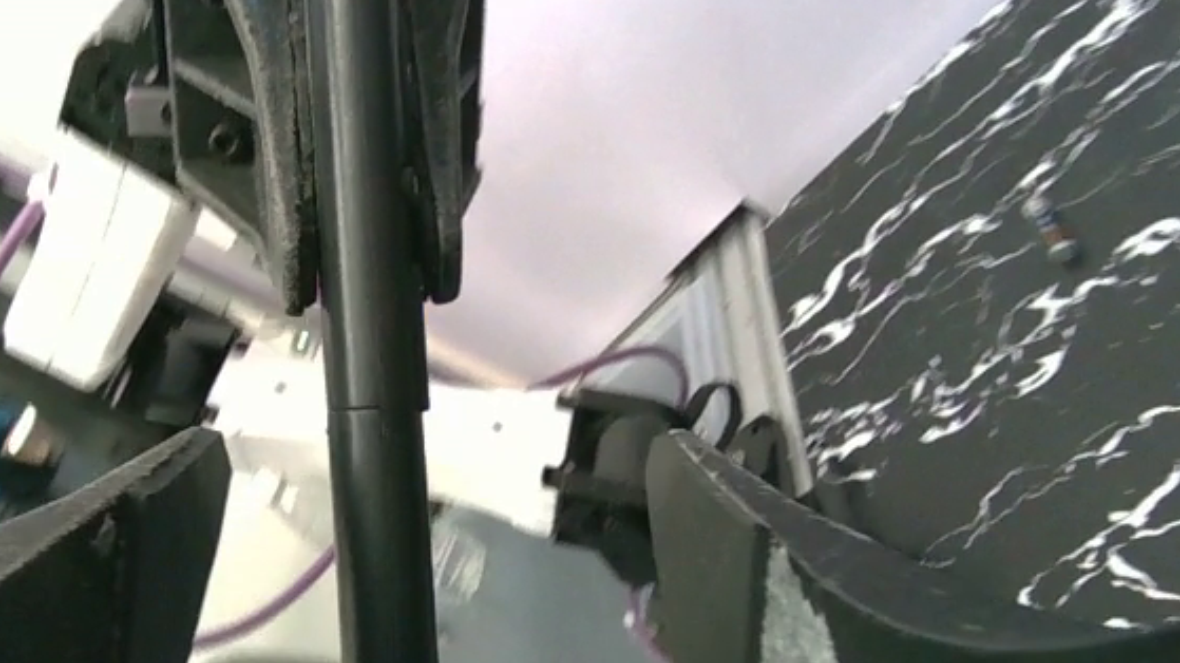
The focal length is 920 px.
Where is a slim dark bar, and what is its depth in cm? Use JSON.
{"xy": [376, 362], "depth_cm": 12.4}
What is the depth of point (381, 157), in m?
0.129
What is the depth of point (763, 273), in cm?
68.4
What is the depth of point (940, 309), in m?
0.507
